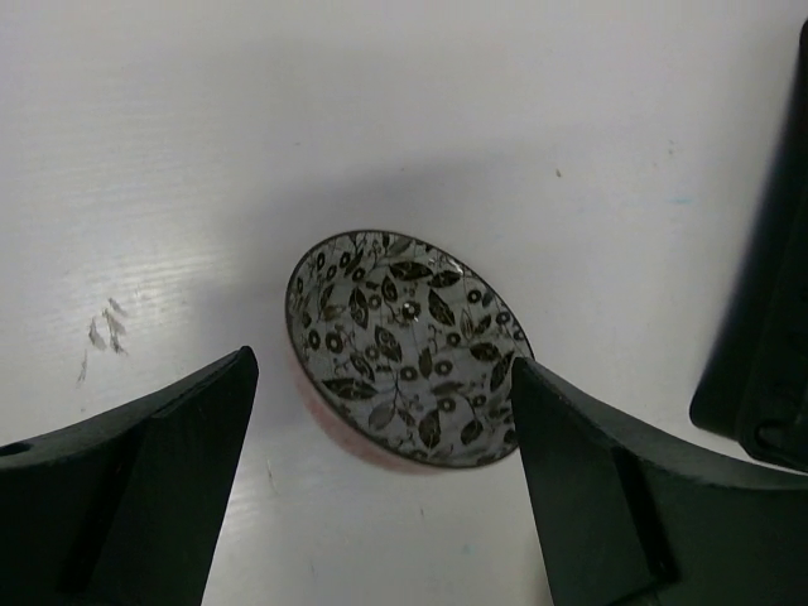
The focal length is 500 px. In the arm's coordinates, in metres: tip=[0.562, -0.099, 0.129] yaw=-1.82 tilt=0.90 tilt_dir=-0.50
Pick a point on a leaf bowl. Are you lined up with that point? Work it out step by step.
Leaf bowl: pixel (405, 340)
Spot straight below the gripper: (338, 340)
Gap right in the image ≈ 0.033 m
Gap up in the image ≈ -0.001 m
Image right, in the arm's axes = (cos(yaw), sin(yaw)) = (cos(-1.82), sin(-1.82)) = (-0.247, -0.969)
Image up, in the arm's axes = (-sin(yaw), cos(yaw)) = (0.969, -0.247)
Move = gap right × image right + gap up × image up = 0.033 × (-0.247, -0.969) + (-0.001) × (0.969, -0.247) = (-0.009, -0.032) m
Target = tip + move = (0.562, -0.099) + (-0.009, -0.032) = (0.553, -0.131) m
Length of the move = √((-0.009)² + (-0.032)²) = 0.033 m
Lined up (within 0.02 m)? 0.033 ≥ 0.02, so no
